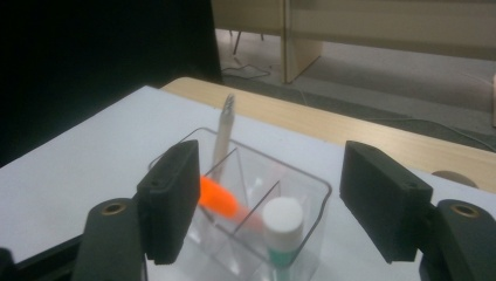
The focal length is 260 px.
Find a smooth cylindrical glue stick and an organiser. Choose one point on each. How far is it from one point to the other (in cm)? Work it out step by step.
Smooth cylindrical glue stick: at (283, 210), depth ≈ 16.0 cm
Organiser: at (259, 178), depth ≈ 21.6 cm
Gap across the image ≈ 1.7 cm
Depth gap = 21.6 - 16.0 = 5.6 cm
Total distance = √(gap across the image² + depth gap²) = √(1.7² + 5.6²) = 5.9 cm
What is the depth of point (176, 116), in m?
0.439
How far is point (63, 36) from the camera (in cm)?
92.5
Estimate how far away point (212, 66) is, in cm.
150.8
